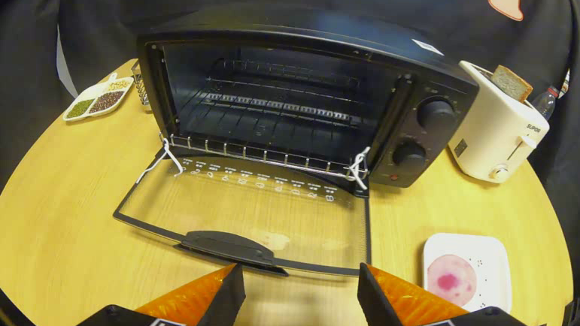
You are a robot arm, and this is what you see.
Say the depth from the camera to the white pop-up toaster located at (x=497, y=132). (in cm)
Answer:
Maybe 26.6 cm.
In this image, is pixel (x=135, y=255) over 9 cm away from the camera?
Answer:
yes
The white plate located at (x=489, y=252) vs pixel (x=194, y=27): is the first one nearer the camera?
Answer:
no
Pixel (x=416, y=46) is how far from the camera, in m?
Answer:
It's about 0.206 m away.
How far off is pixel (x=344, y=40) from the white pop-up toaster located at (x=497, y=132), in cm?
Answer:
I'd say 29.5 cm.
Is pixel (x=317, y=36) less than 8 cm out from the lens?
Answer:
no
